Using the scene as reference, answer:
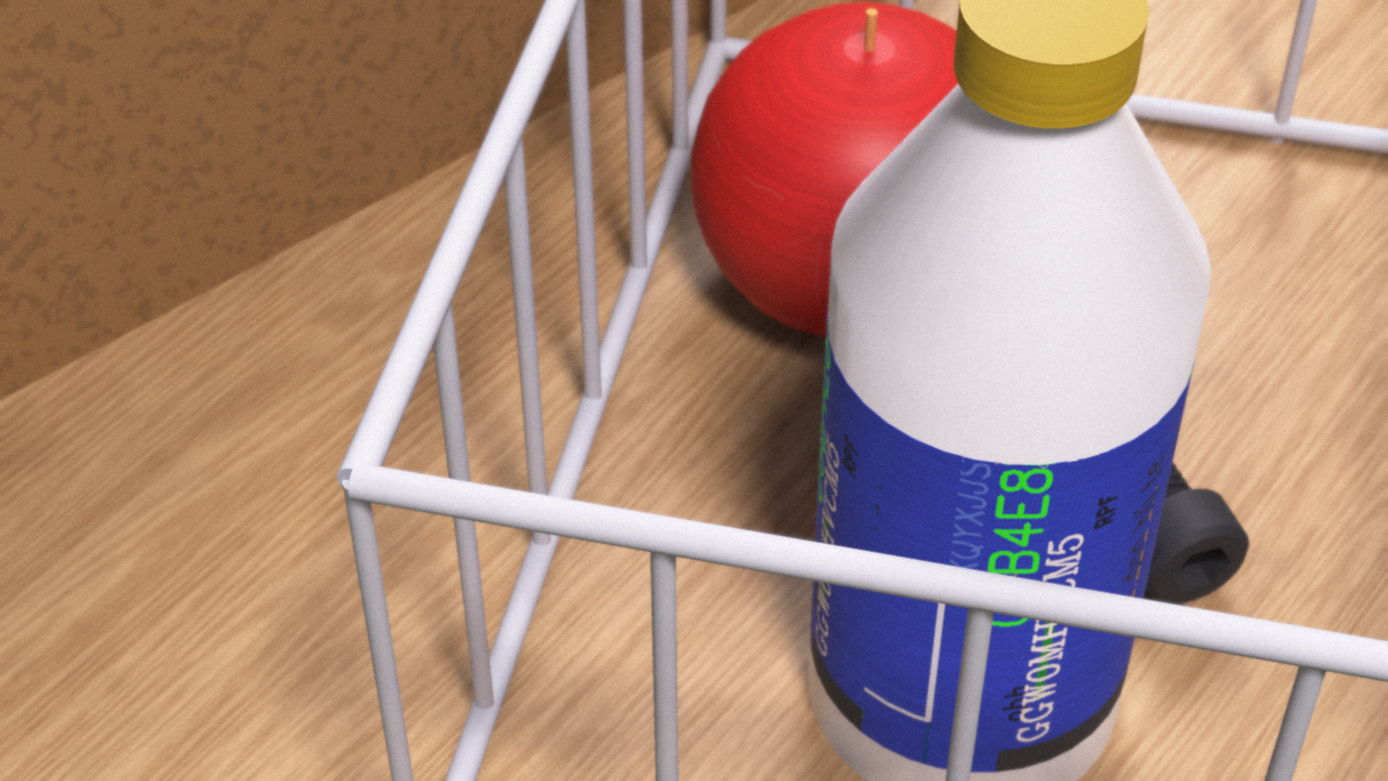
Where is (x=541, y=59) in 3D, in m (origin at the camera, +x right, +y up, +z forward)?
(-0.029, 0.062, 0.452)

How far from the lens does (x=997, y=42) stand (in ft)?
1.228

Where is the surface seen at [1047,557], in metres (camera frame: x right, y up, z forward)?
(0.064, -0.030, 0.430)

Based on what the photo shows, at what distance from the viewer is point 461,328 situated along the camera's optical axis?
23.09 inches

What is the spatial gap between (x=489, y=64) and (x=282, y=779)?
20.7cm

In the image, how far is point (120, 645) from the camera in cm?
52.0

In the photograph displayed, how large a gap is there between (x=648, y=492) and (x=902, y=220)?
0.533 ft

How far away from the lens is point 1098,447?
1.350 feet

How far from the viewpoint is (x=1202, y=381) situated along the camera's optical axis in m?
0.574

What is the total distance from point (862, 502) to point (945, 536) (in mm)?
18

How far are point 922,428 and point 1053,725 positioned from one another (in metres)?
0.090

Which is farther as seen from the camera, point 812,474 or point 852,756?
point 812,474

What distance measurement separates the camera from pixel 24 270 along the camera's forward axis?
55.2 cm

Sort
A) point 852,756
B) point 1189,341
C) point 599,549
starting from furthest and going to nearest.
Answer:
point 599,549 > point 852,756 > point 1189,341

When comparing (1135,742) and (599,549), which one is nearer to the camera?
(1135,742)

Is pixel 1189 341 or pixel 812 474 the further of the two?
pixel 812 474

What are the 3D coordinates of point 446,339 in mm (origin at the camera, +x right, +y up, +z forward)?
(-43, 9, 420)

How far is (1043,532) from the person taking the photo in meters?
0.425

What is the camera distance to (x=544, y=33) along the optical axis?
0.457 meters

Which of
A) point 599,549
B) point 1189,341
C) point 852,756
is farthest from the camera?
point 599,549

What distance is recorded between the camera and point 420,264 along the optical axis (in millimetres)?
602

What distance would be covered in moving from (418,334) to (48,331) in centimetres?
19.8

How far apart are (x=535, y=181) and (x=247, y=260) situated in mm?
78
